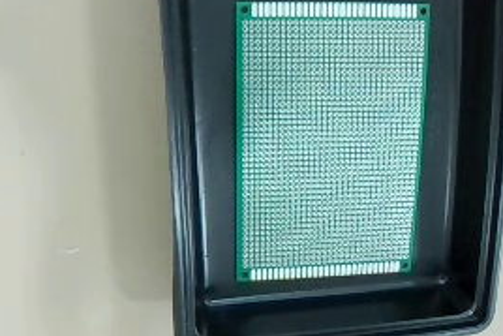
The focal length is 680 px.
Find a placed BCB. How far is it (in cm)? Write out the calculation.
Location: (331, 139)
Edge pixels: (237, 141), (423, 141)
Apparent span = 423 - 237 = 186 px
Real span ≈ 8.0 cm
Distance from the camera = focal length · real span / apparent span = 680 · 8.0 / 186 = 29.2 cm
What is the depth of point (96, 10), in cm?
25.2
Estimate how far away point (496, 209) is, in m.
0.258
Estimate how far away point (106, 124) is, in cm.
26.8
